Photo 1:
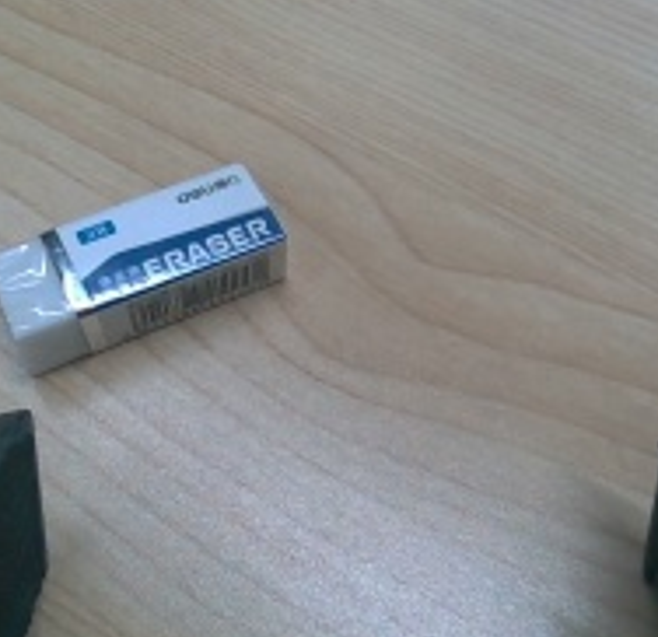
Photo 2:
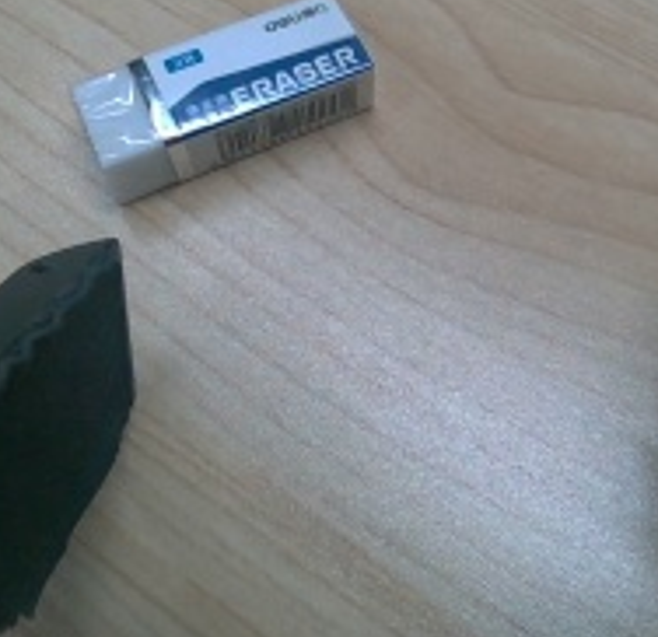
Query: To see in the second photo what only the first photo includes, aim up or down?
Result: up
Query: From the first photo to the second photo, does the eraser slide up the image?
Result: yes
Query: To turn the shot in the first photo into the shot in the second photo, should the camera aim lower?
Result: yes
